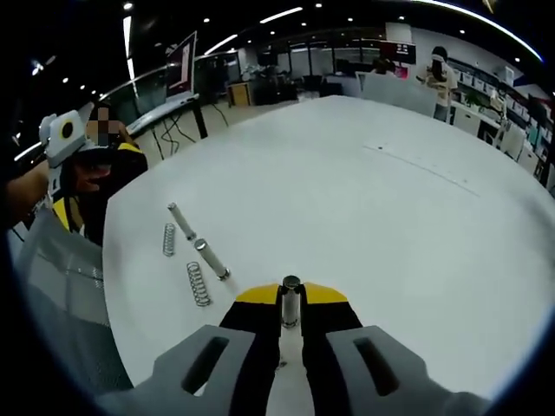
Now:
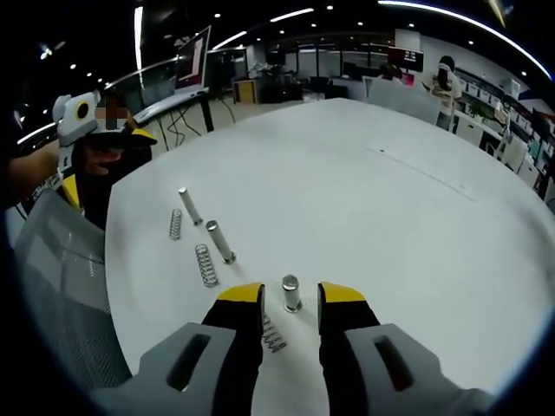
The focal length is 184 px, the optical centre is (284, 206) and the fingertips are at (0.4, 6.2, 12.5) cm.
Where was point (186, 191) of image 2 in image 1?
[176, 207]
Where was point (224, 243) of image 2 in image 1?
[215, 260]
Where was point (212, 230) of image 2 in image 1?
[201, 249]
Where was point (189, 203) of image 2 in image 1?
[180, 218]
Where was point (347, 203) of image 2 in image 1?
[345, 206]
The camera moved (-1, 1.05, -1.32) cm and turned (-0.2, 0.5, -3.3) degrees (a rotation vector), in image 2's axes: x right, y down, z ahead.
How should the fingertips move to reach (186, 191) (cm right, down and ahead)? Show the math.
Match in image 1: (176, 207)
Lens distortion: too large to triangulate
Depth ≈ 20.8 cm
Right of the camera ≈ -12.2 cm
Down from the camera ≈ -1.8 cm
From the fingertips = (right, down, depth) - fingertips = (-12.2, -1.8, 20.8) - (0.4, 6.2, 12.5) = (-12.6, -8.0, 8.3) cm
If I closed now, would that point be between the fingertips? no
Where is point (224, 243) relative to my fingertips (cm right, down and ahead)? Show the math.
Match in image 1: (215, 260)
Lens distortion: too large to triangulate
Depth ≈ 17.6 cm
Right of the camera ≈ -6.0 cm
Down from the camera ≈ 3.7 cm
From the fingertips = (right, down, depth) - fingertips = (-6.0, 3.7, 17.6) - (0.4, 6.2, 12.5) = (-6.4, -2.5, 5.1) cm
If I closed now, would that point be between the fingertips? no
